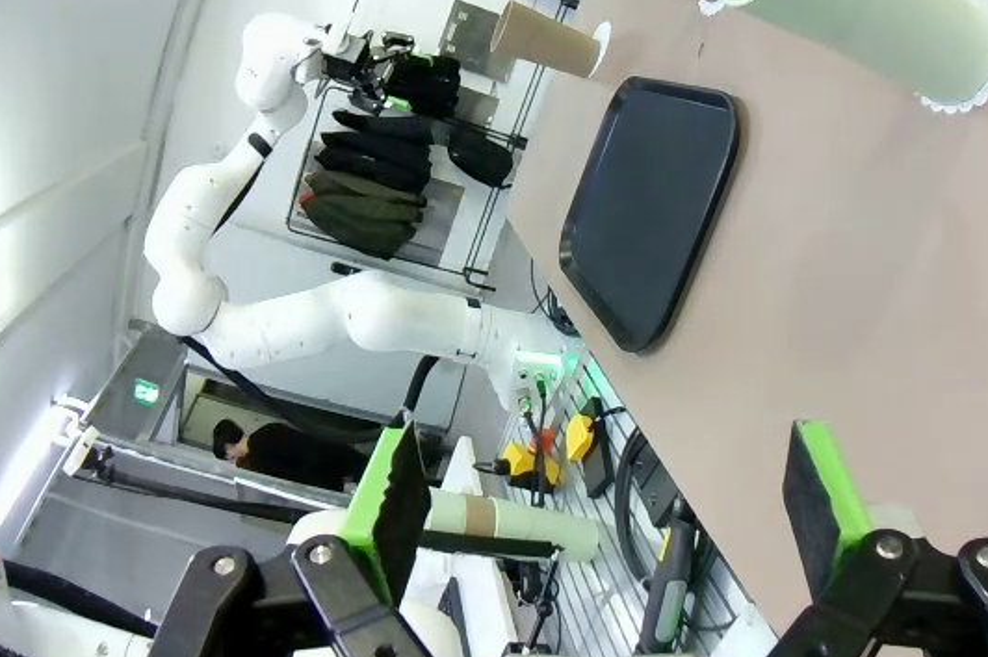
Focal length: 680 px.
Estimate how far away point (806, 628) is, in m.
0.08
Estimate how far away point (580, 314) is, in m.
0.80
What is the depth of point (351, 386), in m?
4.49
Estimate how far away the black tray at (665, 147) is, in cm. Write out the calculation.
Actual size ≈ 26.4 cm
Edges: (601, 320), (690, 86)
Size in pixels = √((690 − 601)² + (320 − 86)²) = 250 px
Distance from the camera = focal length × actual size ÷ size in pixels = 680 × 26.4 ÷ 250 = 71.8 cm
